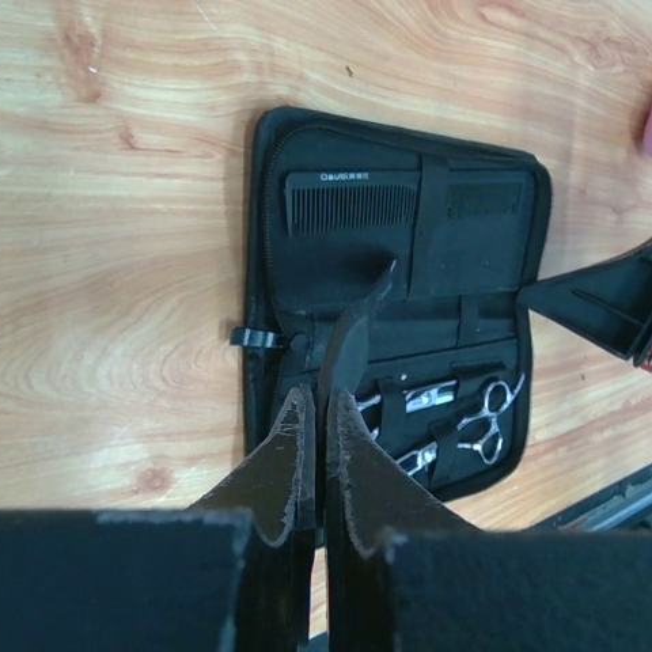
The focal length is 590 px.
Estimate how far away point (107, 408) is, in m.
0.236
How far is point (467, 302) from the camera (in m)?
0.361
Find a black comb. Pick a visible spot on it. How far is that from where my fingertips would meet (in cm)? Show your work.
Where the fingertips would meet: at (321, 400), depth ≈ 14.9 cm
Black comb: at (334, 200), depth ≈ 27.5 cm
Ahead = object depth - fingertip depth = 27.5 - 14.9 = 12.6 cm
Right of the fingertips ≈ 0.5 cm
Down from the fingertips ≈ -7.9 cm
Straight-line distance = √(ahead² + right² + down²) = √(12.6² + 0.5² + (-7.9)²) = 14.9 cm
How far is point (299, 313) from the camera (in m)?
0.280
